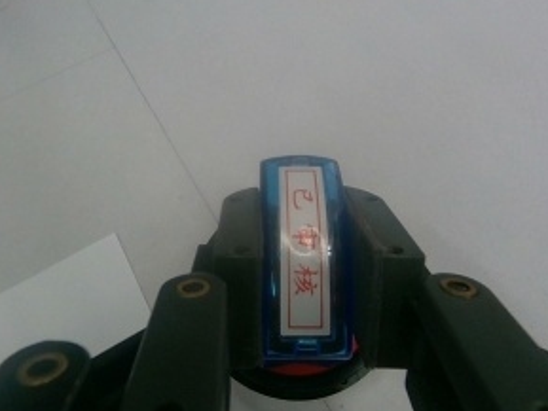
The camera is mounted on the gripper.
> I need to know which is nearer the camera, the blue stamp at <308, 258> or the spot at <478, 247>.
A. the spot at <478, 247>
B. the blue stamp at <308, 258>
B
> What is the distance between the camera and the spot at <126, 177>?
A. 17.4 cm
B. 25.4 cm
A
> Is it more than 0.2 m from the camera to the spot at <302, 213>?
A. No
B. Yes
A
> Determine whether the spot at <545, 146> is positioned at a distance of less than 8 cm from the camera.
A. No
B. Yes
A
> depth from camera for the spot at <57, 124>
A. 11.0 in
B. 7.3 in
B
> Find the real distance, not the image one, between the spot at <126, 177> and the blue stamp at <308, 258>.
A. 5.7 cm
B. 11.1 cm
B
